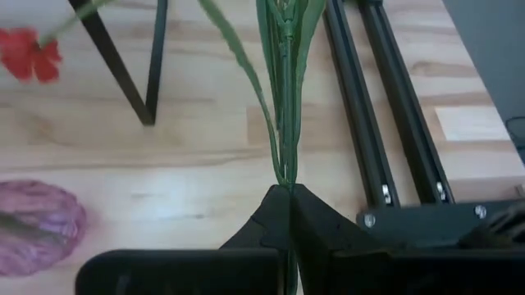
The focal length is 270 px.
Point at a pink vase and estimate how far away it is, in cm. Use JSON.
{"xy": [37, 225], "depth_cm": 15.8}
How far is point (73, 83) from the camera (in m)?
0.262
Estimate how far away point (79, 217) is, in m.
0.183
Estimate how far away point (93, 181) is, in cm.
22.8
